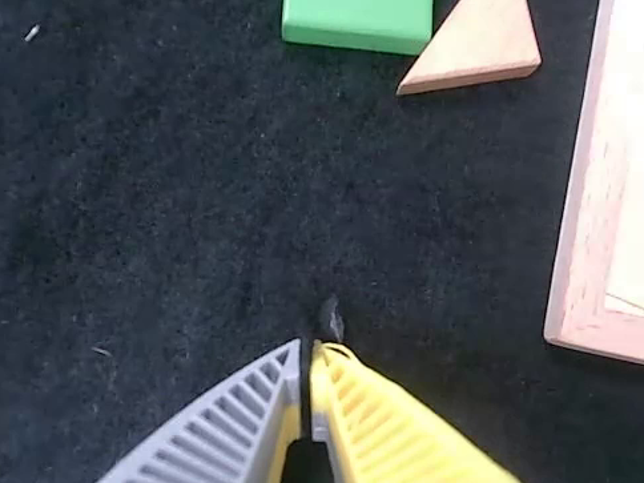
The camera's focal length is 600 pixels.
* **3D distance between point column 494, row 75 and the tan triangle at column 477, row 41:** 1 cm
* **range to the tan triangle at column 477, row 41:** 14 cm
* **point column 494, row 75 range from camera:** 14 cm
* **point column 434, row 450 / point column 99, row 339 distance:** 8 cm
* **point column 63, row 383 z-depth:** 13 cm
